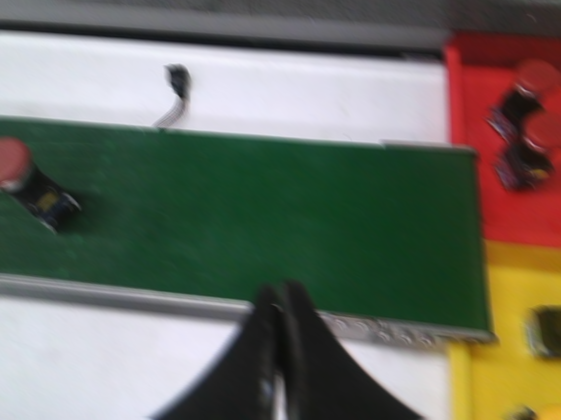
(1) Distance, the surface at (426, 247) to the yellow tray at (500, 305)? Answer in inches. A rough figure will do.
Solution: Measured in 3D, the distance from the surface at (426, 247) to the yellow tray at (500, 305) is 4 inches.
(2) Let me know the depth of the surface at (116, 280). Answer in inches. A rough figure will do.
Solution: The z-distance from the camera to the surface at (116, 280) is 13 inches.
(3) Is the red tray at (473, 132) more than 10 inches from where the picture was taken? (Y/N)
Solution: Y
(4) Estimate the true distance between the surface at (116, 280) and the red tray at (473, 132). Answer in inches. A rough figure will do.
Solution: A string stretched from the surface at (116, 280) to the red tray at (473, 132) would measure 15 inches.
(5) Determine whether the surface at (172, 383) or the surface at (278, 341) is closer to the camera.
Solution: Measured from the camera, the closer of the surface at (172, 383) and the surface at (278, 341) is the surface at (278, 341).
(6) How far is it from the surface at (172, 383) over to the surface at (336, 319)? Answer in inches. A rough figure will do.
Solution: The 3D distance between the surface at (172, 383) and the surface at (336, 319) comes to 6 inches.
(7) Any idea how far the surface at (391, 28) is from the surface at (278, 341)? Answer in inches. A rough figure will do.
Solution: The surface at (391, 28) and the surface at (278, 341) sit about 18 inches from each other.
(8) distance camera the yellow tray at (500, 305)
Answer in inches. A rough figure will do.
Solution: The yellow tray at (500, 305) sits 14 inches from the camera.
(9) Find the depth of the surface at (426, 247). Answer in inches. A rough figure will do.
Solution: In this image, the depth of the surface at (426, 247) is roughly 13 inches.
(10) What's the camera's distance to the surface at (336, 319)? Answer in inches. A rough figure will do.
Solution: The camera is separated from the surface at (336, 319) by 12 inches.
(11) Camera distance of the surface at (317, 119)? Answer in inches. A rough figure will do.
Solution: In this image, the depth of the surface at (317, 119) is roughly 19 inches.
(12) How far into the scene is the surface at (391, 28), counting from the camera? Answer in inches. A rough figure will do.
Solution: The distance from the camera to the surface at (391, 28) comes out to 19 inches.
